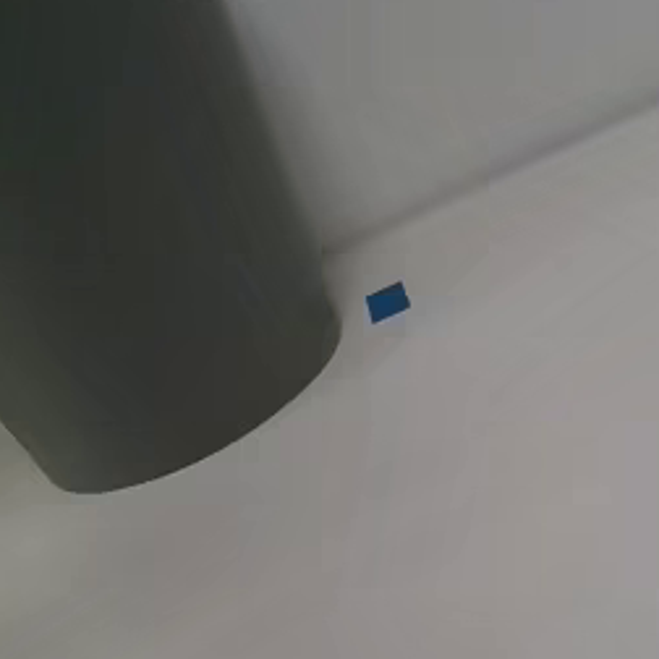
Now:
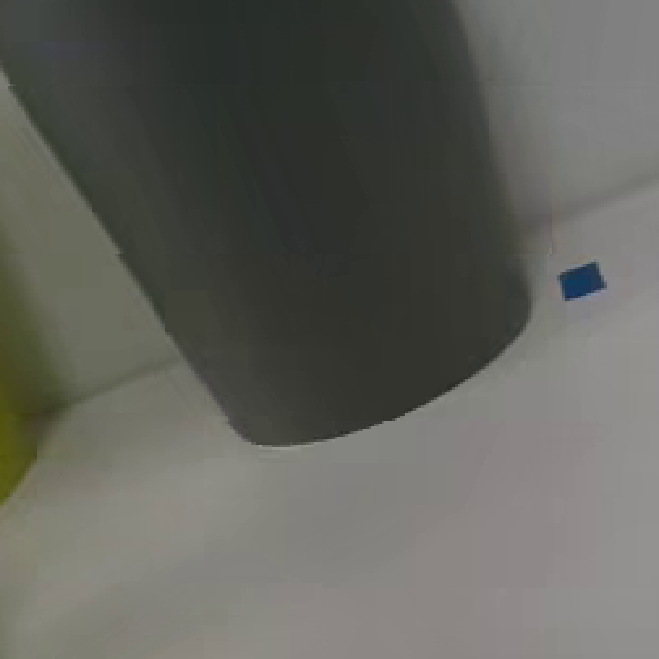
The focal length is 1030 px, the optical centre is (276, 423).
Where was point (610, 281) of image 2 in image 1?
[414, 299]
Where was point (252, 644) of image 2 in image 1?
out of view
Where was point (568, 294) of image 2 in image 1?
[376, 315]
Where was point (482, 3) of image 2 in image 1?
[265, 34]
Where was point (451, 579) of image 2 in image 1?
[269, 614]
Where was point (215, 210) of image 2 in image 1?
[2, 257]
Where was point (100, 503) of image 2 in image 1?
out of view
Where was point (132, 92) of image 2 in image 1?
out of view
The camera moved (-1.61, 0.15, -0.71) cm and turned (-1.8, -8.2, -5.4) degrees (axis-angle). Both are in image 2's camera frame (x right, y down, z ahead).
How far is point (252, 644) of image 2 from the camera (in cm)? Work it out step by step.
In image 1: out of view, so can't triangulate
Depth by eye ~ 32.6 cm
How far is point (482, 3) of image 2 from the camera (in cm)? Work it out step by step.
In image 1: (265, 34)
Lens distortion: small
Corrected for the turn = (265, 34) rotated by (1.8, 8.2, 5.4) degrees = (453, 0)
Shift in x = 453 - 482 = -29 px
Pixels from centre = 453 - 276 = 177 px
Depth = (focal length * move right - pixels from centre * move ahead) / shift = (1030 * (-1.61) - 177 * (-0.71)) / (-29) = (-1658.3 - (-125.67)) / (-29) = -1532.63 / (-29) = 52.8 cm
